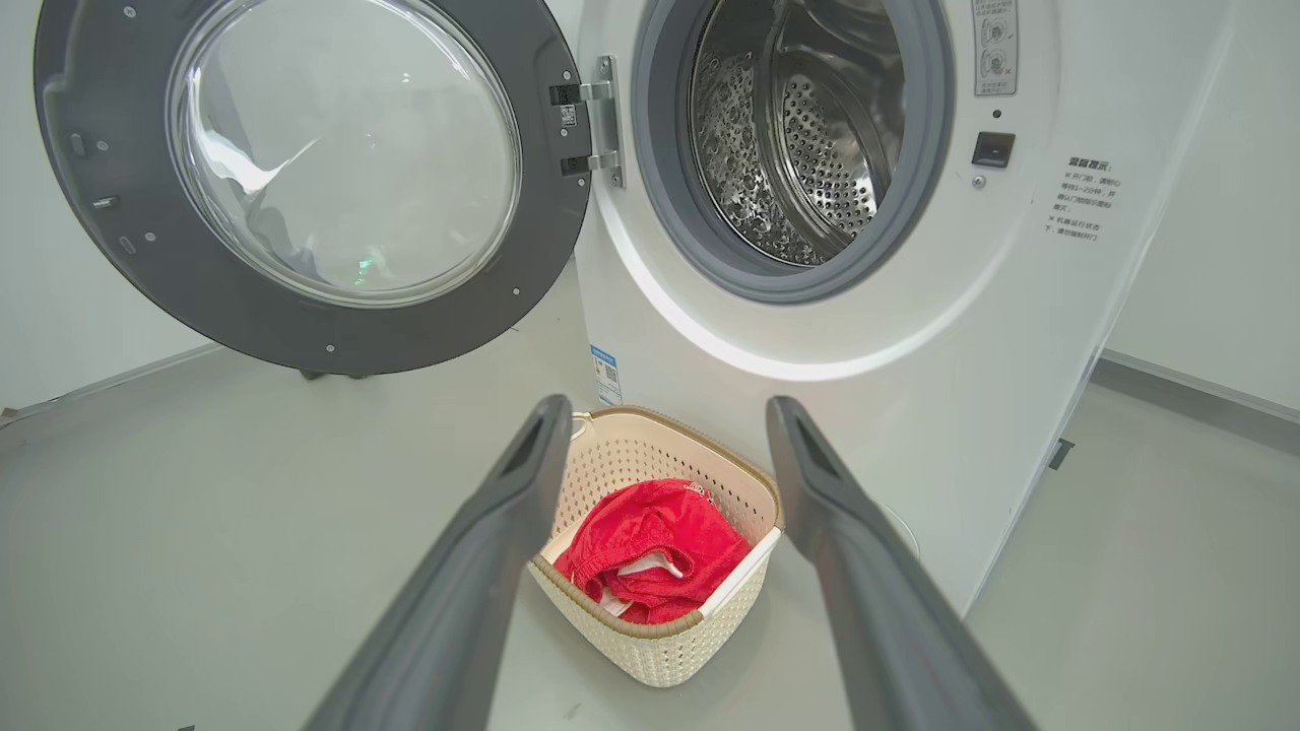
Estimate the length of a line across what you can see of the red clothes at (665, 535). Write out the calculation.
Real span ≈ 14.3 cm
Edge pixels: (611, 597), (706, 490)
Apparent span = √((706 − 611)² + (597 − 490)²) = 143 px
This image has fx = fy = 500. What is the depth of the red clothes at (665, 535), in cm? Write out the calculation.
Distance from the camera = focal length × real span ÷ apparent span = 500 × 14.3 ÷ 143 = 50.0 cm
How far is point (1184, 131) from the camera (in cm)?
23.4
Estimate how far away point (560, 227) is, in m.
0.552
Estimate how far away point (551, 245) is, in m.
0.556
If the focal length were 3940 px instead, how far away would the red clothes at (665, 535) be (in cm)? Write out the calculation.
Distance from the camera = focal length × real span ÷ apparent span = 3940 × 14.3 ÷ 143 = 394.0 cm
